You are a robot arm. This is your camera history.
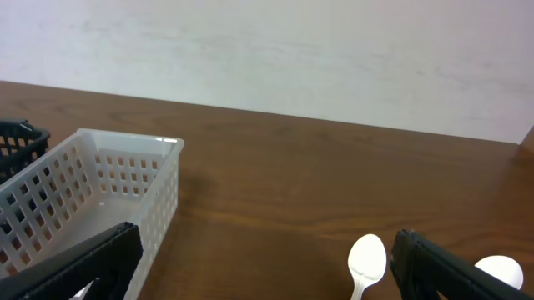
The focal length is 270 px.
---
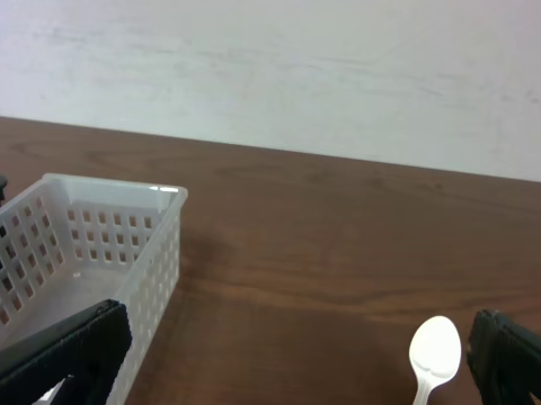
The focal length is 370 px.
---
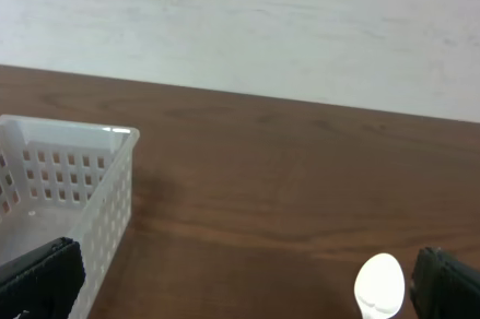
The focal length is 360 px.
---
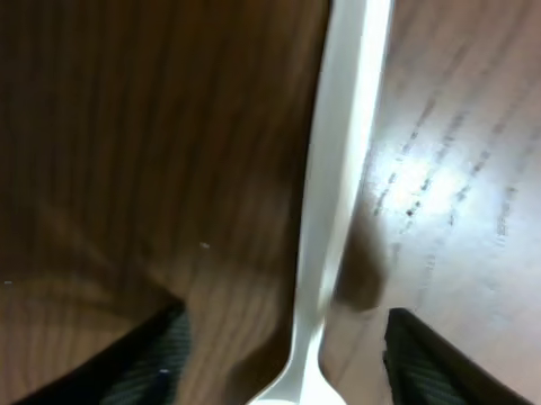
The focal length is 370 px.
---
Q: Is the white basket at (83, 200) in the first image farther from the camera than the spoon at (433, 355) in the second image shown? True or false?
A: True
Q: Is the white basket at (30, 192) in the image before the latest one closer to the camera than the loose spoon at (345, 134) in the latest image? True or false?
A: False
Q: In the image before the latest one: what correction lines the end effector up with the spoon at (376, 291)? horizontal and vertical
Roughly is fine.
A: Right 10 cm, down 15 cm
